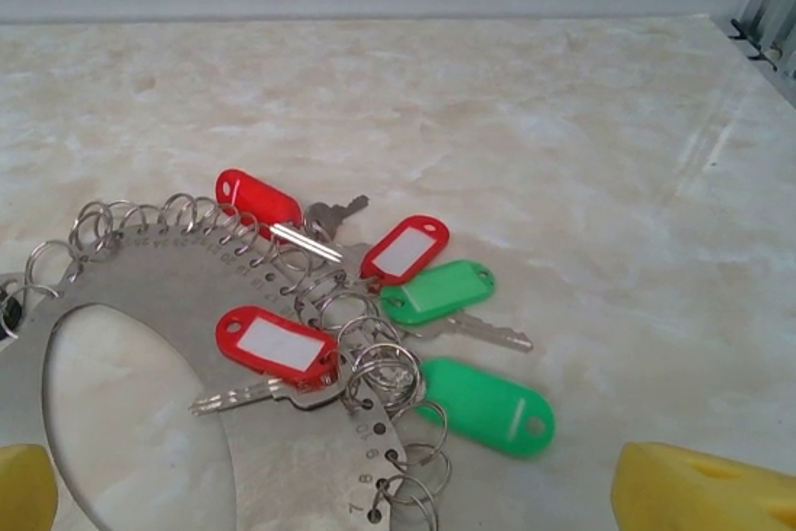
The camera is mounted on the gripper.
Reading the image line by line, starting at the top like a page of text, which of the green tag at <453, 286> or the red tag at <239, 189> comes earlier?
The red tag
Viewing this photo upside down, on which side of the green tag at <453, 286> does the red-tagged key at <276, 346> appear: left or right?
Right
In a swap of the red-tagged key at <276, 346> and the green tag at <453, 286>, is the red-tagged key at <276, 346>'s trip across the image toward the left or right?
Right
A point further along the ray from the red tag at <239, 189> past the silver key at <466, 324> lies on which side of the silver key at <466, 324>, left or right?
Right
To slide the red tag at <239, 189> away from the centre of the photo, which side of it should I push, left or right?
Right
